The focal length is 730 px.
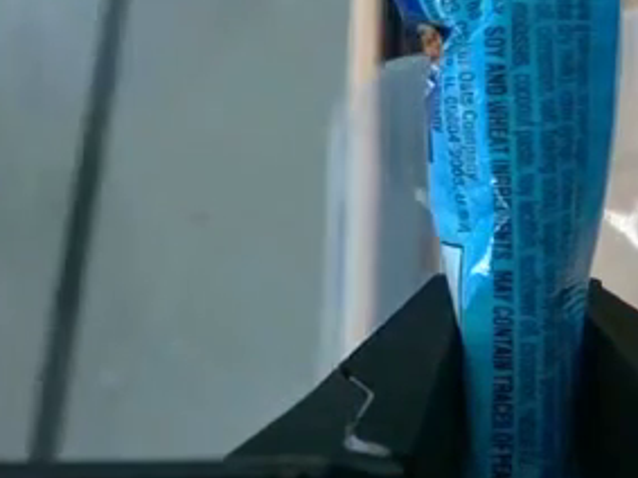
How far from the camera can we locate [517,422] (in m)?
0.08

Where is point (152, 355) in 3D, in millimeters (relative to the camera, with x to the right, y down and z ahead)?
(-307, 216, 1480)

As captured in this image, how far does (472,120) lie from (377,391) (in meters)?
0.03

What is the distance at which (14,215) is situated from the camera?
179.2 cm

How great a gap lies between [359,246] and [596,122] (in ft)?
0.68

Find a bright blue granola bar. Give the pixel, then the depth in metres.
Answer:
(506, 84), 0.070 metres

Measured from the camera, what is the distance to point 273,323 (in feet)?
4.42

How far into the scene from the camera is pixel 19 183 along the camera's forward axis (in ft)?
5.95

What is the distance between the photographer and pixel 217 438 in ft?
4.43

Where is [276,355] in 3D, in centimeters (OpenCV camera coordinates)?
(-6.8, 20.0, 132.9)

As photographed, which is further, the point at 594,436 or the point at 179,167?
the point at 179,167

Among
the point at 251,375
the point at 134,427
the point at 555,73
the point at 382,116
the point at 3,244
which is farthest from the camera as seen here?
the point at 3,244

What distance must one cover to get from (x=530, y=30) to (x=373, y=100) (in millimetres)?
197

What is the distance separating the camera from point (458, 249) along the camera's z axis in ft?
0.26

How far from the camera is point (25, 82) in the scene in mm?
1909

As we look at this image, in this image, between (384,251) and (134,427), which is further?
(134,427)

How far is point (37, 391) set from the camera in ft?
5.29

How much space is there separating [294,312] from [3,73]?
1.12 metres
